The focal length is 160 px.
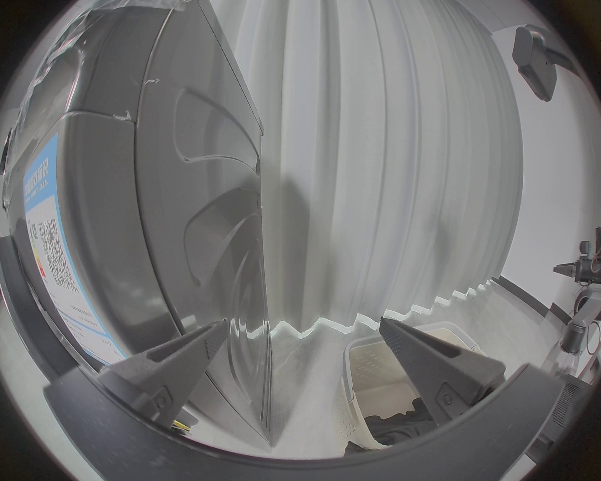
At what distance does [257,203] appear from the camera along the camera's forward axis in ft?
1.08

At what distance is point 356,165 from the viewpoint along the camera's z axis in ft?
1.82

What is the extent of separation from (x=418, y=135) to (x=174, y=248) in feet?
2.62

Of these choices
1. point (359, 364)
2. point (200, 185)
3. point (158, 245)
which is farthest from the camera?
point (359, 364)

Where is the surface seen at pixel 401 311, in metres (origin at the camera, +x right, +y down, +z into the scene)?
(0.593, 0.414, 0.811)

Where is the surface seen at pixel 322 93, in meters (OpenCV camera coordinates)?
(0.076, -0.491, 0.424)

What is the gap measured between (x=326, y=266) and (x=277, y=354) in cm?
45.1

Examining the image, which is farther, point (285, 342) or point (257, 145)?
point (285, 342)

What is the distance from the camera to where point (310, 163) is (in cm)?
49.9

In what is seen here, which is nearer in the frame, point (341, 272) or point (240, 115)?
point (240, 115)

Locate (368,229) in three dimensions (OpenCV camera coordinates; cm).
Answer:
(26.3, -4.3, 59.8)

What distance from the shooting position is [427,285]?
805mm

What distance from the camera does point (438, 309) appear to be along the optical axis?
0.84m

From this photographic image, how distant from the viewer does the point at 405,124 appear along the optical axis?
1.626 feet

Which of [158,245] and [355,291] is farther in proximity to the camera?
[355,291]

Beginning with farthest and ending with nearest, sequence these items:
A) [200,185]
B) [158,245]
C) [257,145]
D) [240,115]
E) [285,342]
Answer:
[285,342] > [257,145] > [240,115] > [200,185] > [158,245]

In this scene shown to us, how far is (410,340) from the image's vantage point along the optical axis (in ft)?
0.21

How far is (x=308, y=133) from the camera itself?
475 mm

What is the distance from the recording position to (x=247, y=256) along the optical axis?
0.822ft

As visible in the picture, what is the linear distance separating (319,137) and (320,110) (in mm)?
98

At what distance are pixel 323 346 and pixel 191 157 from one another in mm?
826

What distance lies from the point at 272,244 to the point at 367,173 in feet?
1.44

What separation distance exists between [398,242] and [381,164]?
337 millimetres
